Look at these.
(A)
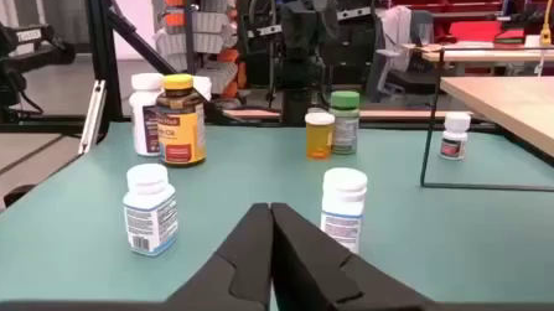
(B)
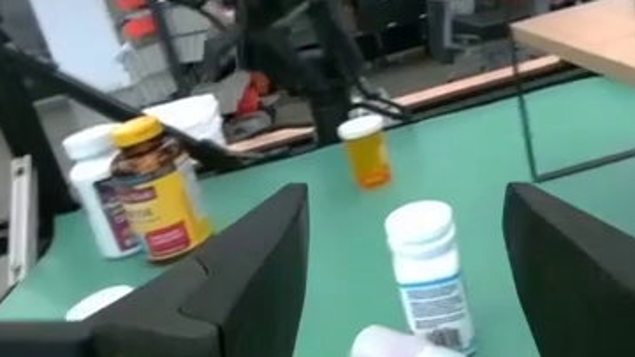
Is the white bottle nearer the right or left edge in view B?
right
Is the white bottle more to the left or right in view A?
left
